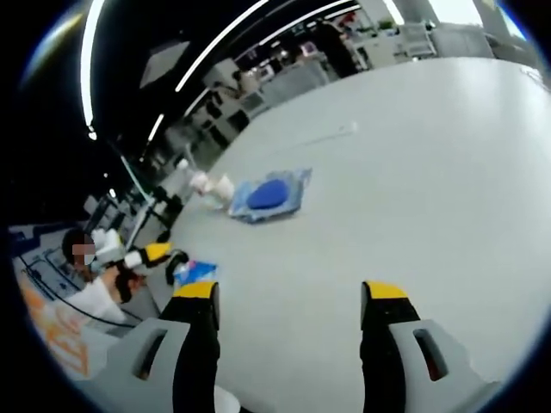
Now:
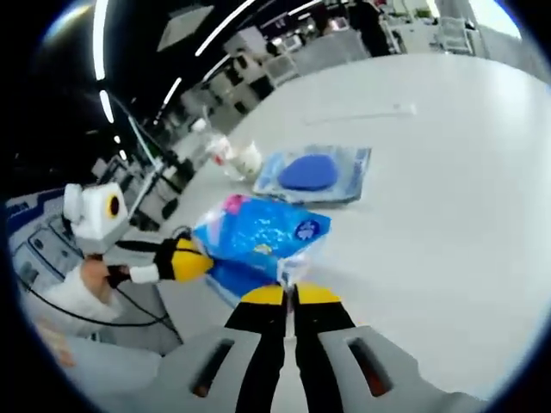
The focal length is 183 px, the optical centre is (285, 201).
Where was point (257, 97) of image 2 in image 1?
[236, 130]
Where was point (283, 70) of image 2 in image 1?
[256, 103]
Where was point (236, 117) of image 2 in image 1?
[216, 152]
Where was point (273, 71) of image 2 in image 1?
[246, 105]
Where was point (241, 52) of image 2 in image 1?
[218, 86]
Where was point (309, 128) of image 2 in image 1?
[272, 158]
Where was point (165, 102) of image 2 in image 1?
[150, 139]
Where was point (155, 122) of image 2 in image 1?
[141, 159]
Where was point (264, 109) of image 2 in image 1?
[239, 145]
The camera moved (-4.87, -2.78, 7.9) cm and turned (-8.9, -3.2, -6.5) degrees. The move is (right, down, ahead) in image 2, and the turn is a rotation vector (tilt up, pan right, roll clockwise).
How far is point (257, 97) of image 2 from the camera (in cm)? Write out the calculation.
Match in image 1: (236, 130)
Lens distortion: too large to triangulate
Depth by eye ~ 322.9 cm
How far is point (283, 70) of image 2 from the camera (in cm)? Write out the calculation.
Match in image 1: (256, 103)
Lens distortion: too large to triangulate
Depth by eye ~ 224.5 cm
